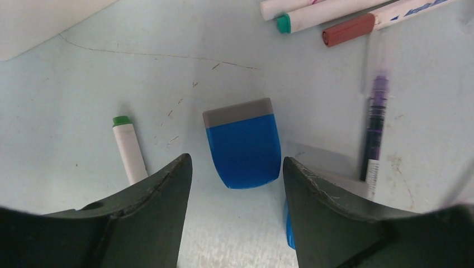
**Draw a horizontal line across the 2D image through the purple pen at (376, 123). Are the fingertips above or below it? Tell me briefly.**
In the 2D image, the fingertips are below the purple pen at (376, 123).

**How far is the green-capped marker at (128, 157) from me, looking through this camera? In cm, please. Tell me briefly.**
About 16.4 cm.

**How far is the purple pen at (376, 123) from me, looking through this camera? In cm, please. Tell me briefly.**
About 15.6 cm.

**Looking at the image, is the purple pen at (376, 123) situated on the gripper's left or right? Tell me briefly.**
Right, judging by the image.

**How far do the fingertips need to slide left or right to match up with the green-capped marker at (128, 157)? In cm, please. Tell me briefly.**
Around 7.4 cm to the left.

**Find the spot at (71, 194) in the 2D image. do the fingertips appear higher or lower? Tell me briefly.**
In the 2D image, the fingertips appear higher than the spot at (71, 194).

